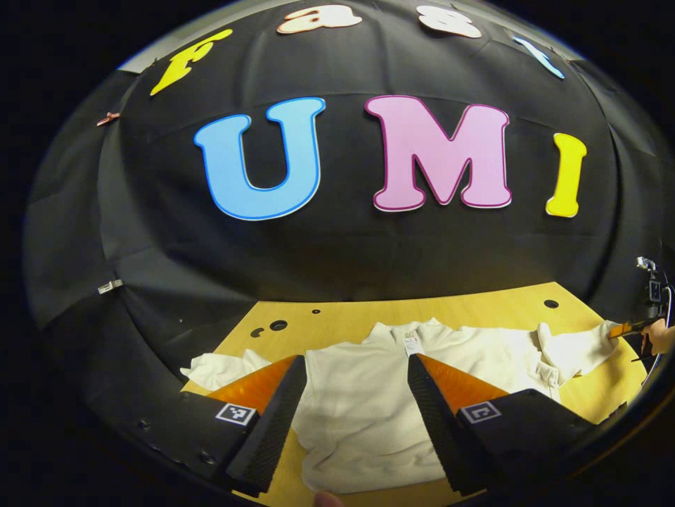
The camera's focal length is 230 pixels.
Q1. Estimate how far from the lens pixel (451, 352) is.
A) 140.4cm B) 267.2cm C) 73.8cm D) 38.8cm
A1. D)

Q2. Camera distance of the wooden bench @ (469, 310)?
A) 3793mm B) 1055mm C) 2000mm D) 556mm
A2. D)

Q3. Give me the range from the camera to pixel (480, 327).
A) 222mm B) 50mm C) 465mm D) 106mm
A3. C)

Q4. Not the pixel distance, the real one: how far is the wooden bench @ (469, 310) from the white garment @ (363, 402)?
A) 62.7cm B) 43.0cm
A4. B)

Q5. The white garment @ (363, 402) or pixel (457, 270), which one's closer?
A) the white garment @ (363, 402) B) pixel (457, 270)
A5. A)

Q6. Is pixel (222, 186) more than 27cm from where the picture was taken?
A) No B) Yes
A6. B)

